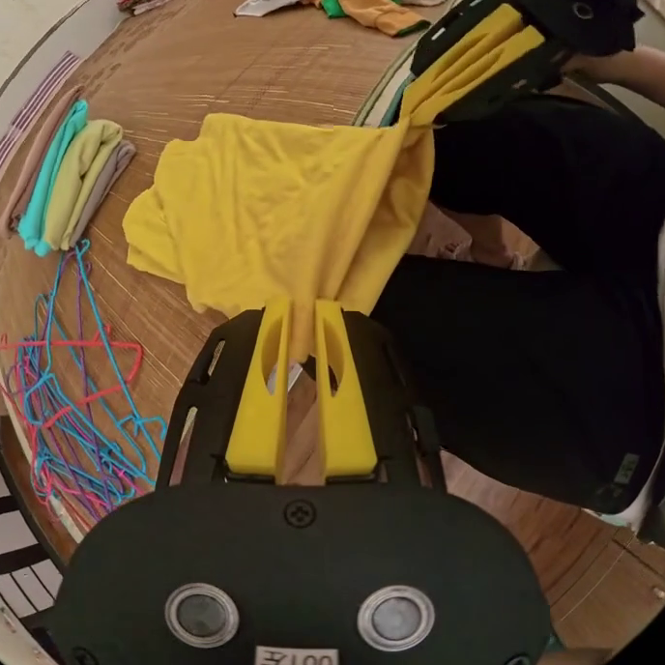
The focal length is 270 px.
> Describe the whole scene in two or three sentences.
Two black grippers with yellow fingers are holding a yellow piece of fabric over a brown wood-look surface. Folded cloths in several colors and a tangle of blue, red and purple hangers lie on the left. A person in dark clothing is on the right.
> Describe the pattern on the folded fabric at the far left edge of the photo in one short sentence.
It has light and dark purplish stripes.
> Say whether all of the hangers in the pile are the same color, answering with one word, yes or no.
No
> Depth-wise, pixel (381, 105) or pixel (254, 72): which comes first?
pixel (381, 105)
